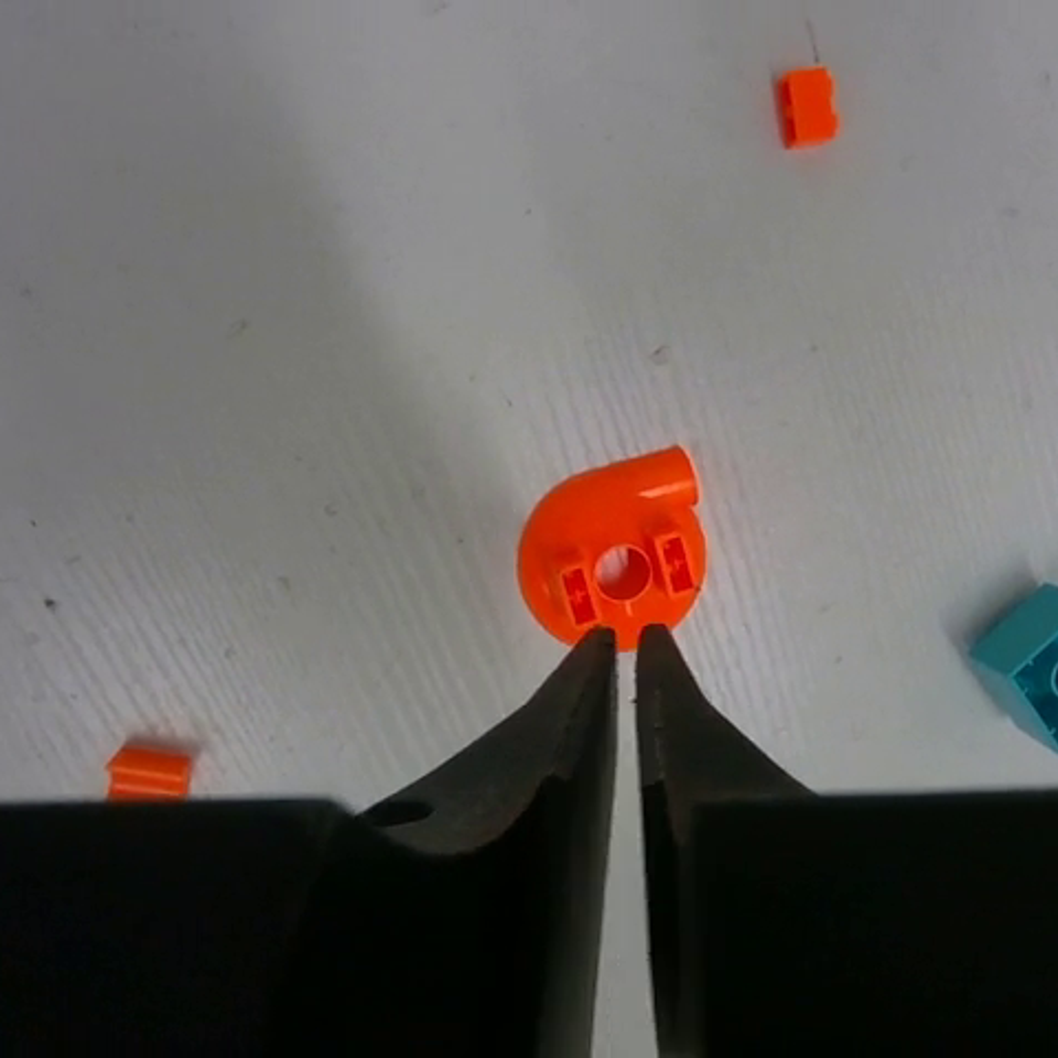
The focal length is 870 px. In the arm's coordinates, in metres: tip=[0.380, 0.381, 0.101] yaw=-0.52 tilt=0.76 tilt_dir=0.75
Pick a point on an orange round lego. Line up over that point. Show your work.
Orange round lego: at (613, 552)
Where the gripper would land: (568, 579)
Offset right in the image ≈ 0.011 m
Offset up in the image ≈ 0.005 m
Image right, in the arm's axes = (cos(yaw), sin(yaw)) = (cos(-0.52), sin(-0.52)) = (0.868, -0.497)
Image up, in the arm's axes = (-sin(yaw), cos(yaw)) = (0.497, 0.868)
Move = offset right × image right + offset up × image up = 0.011 × (0.868, -0.497) + 0.005 × (0.497, 0.868) = (0.012, -0.001) m
Goal = tip + move = (0.380, 0.381) + (0.012, -0.001) = (0.392, 0.380) m
Distance to move = √(0.012² + (-0.001)²) = 0.012 m
Lined up already (within 0.02 m)? 0.012 < 0.02, so yes
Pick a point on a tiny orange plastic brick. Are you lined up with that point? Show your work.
Tiny orange plastic brick: at (803, 89)
Where the gripper would land: (568, 579)
Offset right in the image ≈ 0.058 m
Offset up in the image ≈ 0.113 m
Image right, in the arm's axes = (cos(yaw), sin(yaw)) = (cos(-0.52), sin(-0.52)) = (0.868, -0.497)
Image up, in the arm's axes = (-sin(yaw), cos(yaw)) = (0.497, 0.868)
Move = offset right × image right + offset up × image up = 0.058 × (0.868, -0.497) + 0.113 × (0.497, 0.868) = (0.107, 0.069) m
Goal = tip + move = (0.380, 0.381) + (0.107, 0.069) = (0.487, 0.450) m
Distance to move = √(0.107² + 0.069²) = 0.127 m
Lined up (within 0.02 m)? 0.127 ≥ 0.02, so no
